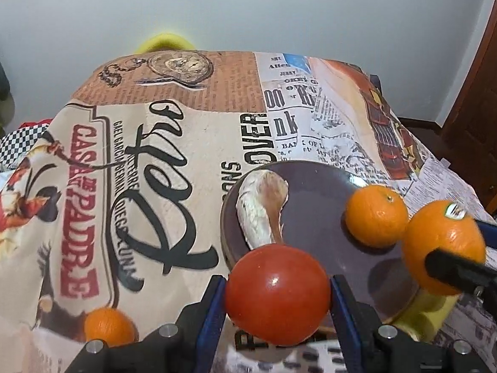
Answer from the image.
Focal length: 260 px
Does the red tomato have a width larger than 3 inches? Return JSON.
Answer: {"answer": false}
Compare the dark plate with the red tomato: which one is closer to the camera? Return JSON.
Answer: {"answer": "red tomato"}
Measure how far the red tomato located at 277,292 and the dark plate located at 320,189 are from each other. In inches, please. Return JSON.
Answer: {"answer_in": 7.6}
